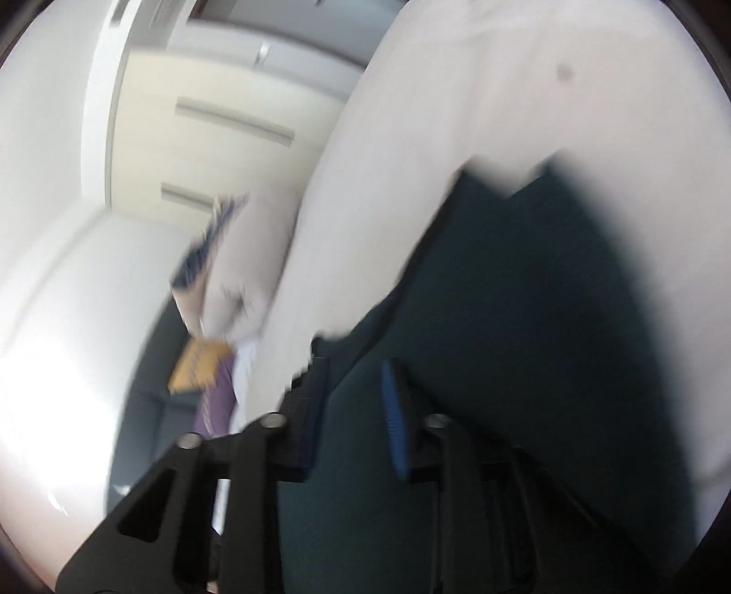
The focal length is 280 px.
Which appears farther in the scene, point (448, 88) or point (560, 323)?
point (448, 88)

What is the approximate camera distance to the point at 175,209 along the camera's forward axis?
2224 millimetres

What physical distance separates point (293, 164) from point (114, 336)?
1964mm

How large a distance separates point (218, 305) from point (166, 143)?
178.7cm

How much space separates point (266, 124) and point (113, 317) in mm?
1922

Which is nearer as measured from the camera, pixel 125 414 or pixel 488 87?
pixel 488 87

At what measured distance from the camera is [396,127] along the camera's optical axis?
37.1cm

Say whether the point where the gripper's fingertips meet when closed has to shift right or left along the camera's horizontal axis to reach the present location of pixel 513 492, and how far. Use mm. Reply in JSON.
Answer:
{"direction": "right", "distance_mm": 44}

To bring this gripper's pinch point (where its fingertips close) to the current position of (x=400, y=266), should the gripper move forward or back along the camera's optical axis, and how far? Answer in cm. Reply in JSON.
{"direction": "forward", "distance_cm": 13.7}

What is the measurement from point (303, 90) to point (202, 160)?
3.344 ft

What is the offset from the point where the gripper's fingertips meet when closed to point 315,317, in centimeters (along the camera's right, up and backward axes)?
(-6.2, -0.1, -35.5)

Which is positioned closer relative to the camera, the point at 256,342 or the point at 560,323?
the point at 560,323

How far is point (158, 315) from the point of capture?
6.040 ft

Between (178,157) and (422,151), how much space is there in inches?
96.76

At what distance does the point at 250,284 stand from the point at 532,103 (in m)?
1.077

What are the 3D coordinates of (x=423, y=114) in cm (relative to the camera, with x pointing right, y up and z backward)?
(9.2, 23.1, -29.6)

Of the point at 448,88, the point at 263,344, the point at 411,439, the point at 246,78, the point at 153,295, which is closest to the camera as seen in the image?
the point at 411,439

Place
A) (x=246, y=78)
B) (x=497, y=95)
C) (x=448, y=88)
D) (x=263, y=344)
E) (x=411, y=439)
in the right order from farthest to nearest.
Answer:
(x=246, y=78) → (x=263, y=344) → (x=448, y=88) → (x=497, y=95) → (x=411, y=439)

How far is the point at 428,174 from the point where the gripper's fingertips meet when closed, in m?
0.214

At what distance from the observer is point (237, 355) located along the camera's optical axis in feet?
4.351

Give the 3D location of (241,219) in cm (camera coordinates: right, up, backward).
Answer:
(-52.8, 36.5, -124.6)

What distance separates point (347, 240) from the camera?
1.431ft

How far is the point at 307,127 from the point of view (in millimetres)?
1844

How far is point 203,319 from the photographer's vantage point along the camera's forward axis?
4.165 ft

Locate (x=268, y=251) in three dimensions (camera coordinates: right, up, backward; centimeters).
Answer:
(-35.9, 19.1, -117.9)

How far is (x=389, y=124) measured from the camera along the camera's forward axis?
400 millimetres

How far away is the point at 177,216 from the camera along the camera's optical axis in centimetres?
227.8
